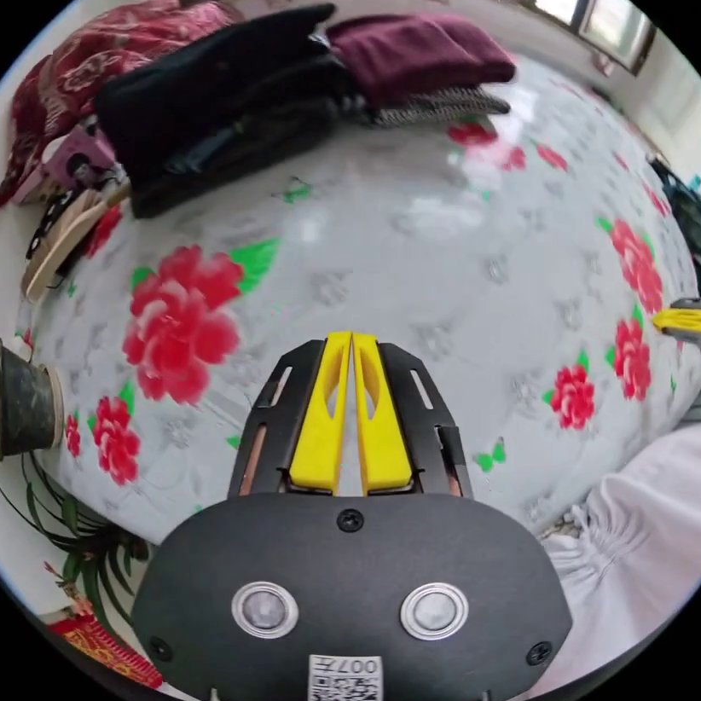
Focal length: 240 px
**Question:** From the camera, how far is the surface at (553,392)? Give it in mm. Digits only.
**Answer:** 230

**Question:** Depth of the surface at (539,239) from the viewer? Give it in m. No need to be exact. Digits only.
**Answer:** 0.26

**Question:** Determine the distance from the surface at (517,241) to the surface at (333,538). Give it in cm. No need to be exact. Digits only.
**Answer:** 37

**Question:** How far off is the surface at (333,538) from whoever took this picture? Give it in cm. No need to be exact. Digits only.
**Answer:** 5

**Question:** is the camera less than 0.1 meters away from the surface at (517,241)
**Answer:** No

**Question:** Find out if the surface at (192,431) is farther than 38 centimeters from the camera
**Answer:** No

